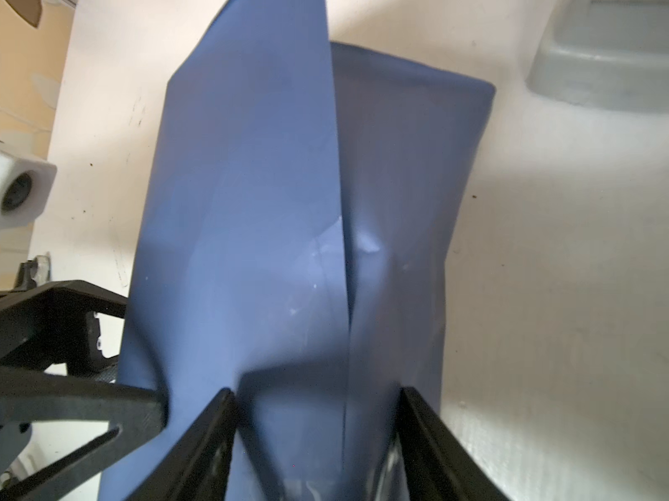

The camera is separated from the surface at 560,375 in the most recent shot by 11.6 centimeters.
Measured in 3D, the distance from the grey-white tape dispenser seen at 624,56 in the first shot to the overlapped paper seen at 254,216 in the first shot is 12.8 centimeters.
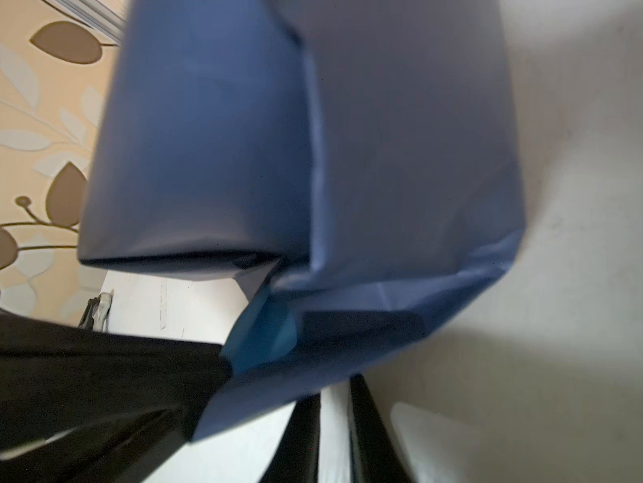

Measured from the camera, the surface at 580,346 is 6.0 centimeters away.
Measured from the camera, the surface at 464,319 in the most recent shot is 8.0 centimeters away.
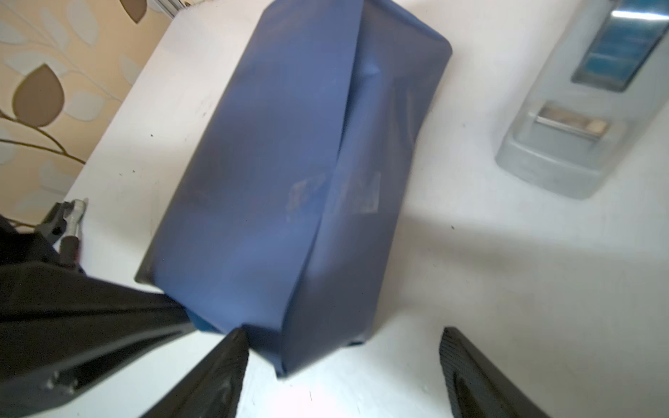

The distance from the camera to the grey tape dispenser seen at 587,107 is 10.9 centimeters.
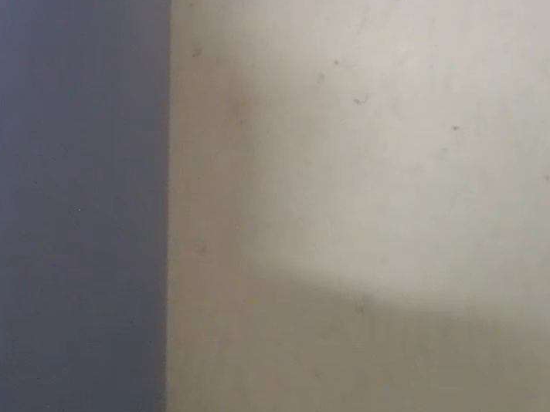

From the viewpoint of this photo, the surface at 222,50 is 12.8 centimeters away.
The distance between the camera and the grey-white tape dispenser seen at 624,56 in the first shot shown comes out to 9.6 centimeters.
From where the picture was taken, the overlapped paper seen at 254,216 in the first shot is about 8.9 centimeters away.
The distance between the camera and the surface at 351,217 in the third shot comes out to 11.1 centimeters.
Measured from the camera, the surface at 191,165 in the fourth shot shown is 12.3 centimeters away.
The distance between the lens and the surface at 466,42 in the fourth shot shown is 13.2 centimeters.
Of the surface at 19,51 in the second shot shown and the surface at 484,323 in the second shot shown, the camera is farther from the surface at 19,51 in the second shot shown.
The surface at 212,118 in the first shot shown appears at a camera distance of 10.2 centimeters.
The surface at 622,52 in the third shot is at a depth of 10.6 centimeters.
